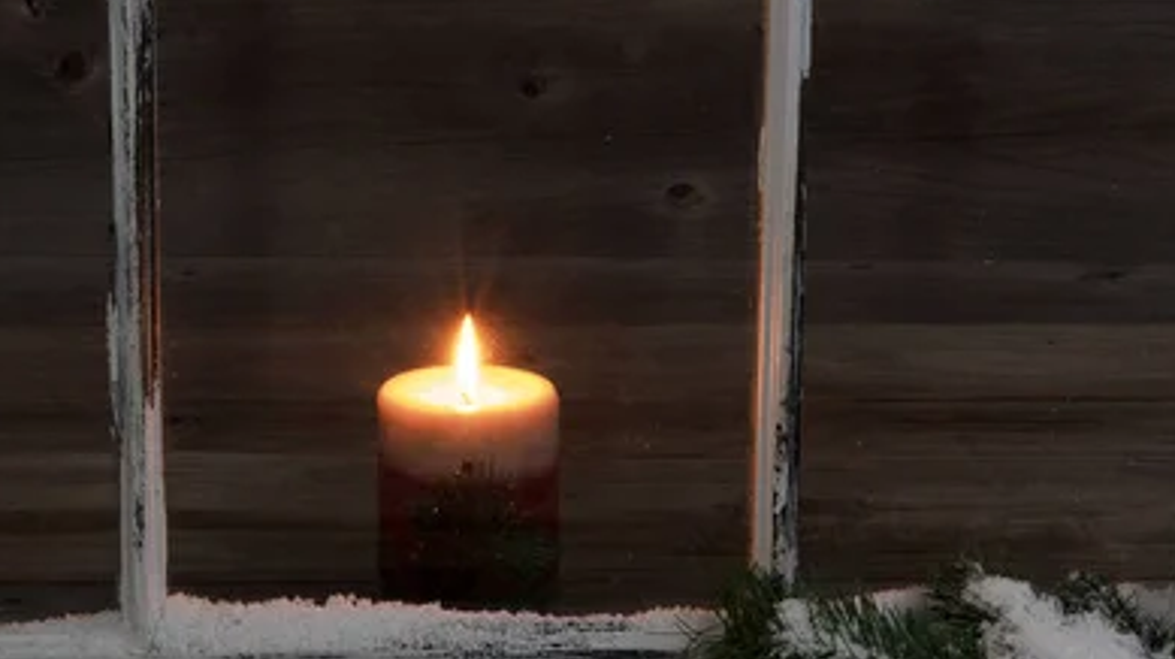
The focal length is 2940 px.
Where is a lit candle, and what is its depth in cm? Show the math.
Pixel: (469, 482)
Edge pixels: (463, 318), (472, 606)
Apparent size = sqrt((472 - 463)^2 + (606 - 318)^2) = 288 px
Physical size: about 11.7 cm
Depth = focal length * physical size / apparent size = 2940 * 11.7 / 288 = 119.4 cm
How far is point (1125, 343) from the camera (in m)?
1.214
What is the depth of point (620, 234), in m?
1.220
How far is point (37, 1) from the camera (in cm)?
117.7
